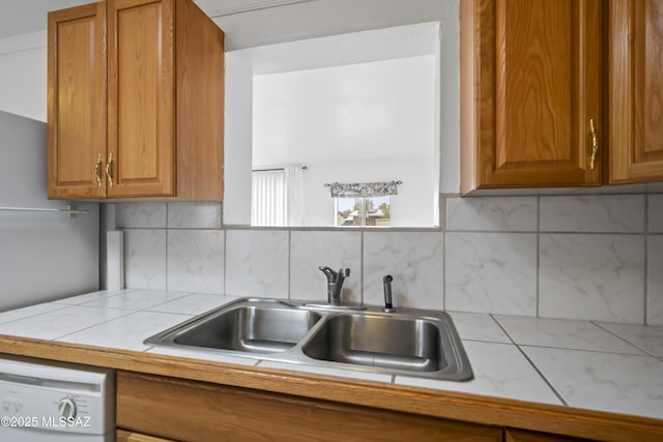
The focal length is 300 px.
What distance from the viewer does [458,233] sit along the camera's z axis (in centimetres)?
118

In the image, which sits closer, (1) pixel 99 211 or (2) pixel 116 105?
(2) pixel 116 105

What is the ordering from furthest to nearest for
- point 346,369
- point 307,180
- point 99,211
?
point 307,180
point 99,211
point 346,369

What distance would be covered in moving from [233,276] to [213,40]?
1.07 metres

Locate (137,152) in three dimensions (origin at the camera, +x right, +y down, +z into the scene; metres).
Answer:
(-0.75, -0.26, 1.17)

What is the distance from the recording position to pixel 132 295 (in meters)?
1.40

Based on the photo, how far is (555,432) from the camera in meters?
0.54

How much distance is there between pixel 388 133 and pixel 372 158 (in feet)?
3.59

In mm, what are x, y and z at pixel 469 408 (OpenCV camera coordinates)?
(264, 358, 581)

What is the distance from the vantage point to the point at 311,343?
0.92 meters

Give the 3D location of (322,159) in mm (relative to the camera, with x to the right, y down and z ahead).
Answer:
(-137, -954, 4746)

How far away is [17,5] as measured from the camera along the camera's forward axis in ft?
5.30

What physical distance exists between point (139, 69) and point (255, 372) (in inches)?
46.2

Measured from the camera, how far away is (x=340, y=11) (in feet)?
4.29

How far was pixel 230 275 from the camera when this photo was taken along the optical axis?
1.42 metres

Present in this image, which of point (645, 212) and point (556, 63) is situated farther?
point (645, 212)

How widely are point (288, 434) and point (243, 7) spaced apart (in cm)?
168

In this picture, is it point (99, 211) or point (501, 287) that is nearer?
point (501, 287)

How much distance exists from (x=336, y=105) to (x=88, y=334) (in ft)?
8.40

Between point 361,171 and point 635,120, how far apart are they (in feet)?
13.9

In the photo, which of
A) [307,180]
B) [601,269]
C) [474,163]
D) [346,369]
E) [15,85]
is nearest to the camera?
[346,369]

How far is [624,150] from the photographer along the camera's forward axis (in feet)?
2.47

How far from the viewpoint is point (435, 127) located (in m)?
1.28
